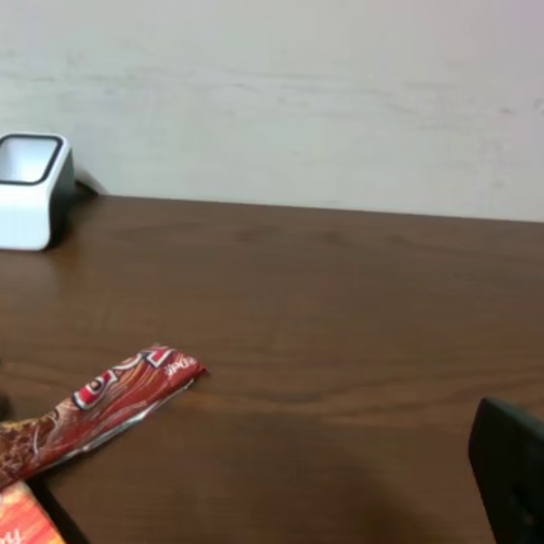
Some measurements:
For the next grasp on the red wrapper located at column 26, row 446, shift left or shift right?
left
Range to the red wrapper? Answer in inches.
9.8
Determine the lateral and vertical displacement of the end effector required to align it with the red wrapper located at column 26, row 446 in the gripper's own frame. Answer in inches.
3.8 to the left, 4.5 down
